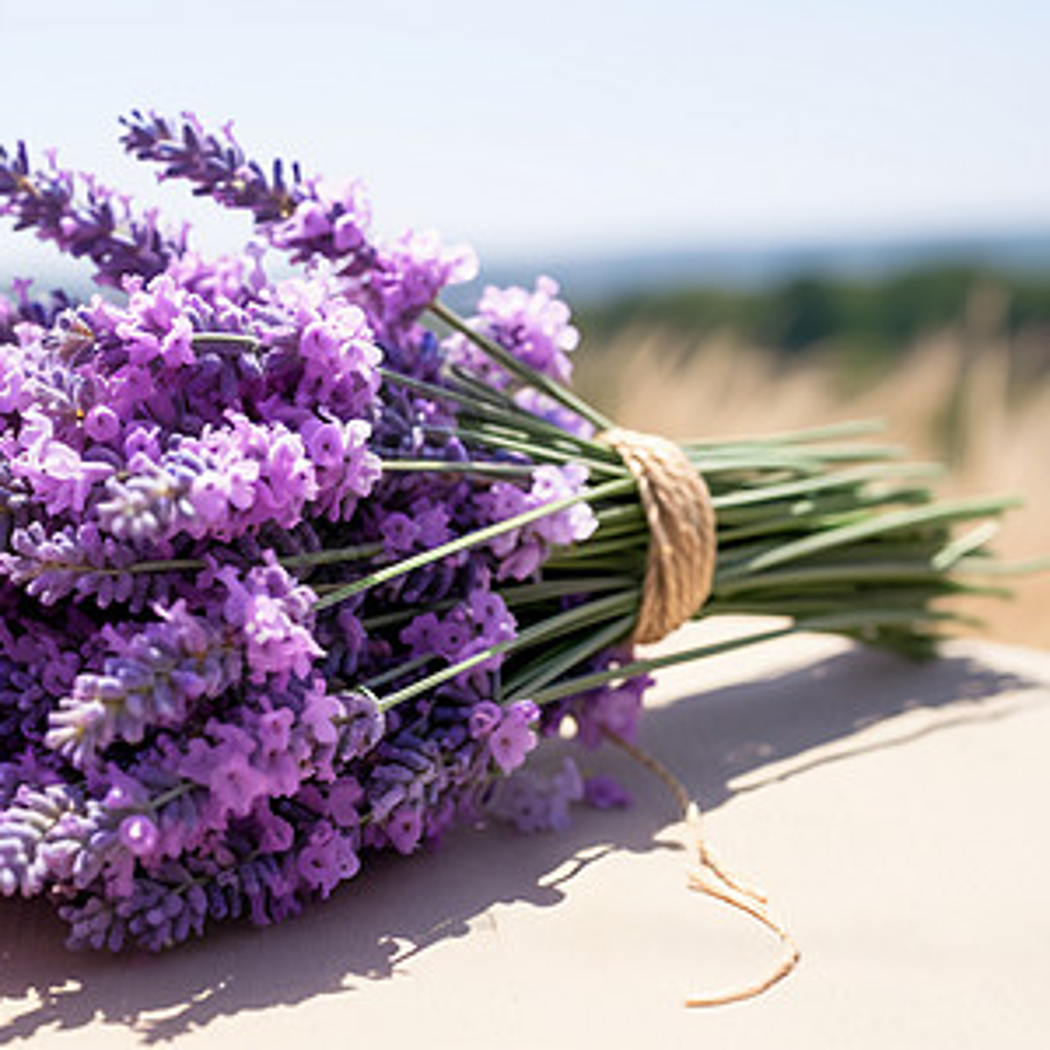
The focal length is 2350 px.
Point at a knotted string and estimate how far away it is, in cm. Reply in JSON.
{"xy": [673, 610], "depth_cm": 46.4}
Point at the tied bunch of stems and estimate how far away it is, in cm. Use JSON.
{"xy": [229, 565], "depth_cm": 38.3}
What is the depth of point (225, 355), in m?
0.393
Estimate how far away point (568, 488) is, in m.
0.438
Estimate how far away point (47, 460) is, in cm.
36.9
